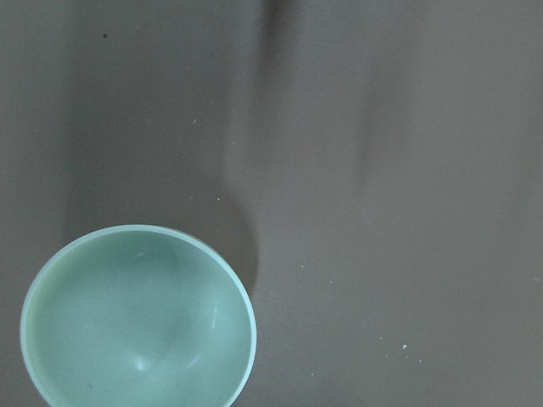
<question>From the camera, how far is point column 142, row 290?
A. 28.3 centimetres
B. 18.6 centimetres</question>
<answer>A.</answer>
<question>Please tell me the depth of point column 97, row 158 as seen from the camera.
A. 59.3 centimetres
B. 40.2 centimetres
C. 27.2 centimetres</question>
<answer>C.</answer>
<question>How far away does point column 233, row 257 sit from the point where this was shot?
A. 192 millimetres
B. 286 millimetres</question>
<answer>B.</answer>
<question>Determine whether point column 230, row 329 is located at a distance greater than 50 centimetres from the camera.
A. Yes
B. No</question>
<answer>B.</answer>
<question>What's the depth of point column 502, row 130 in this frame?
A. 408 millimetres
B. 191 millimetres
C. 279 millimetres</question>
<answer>C.</answer>
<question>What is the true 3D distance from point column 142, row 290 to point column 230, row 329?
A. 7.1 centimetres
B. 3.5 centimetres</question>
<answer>A.</answer>
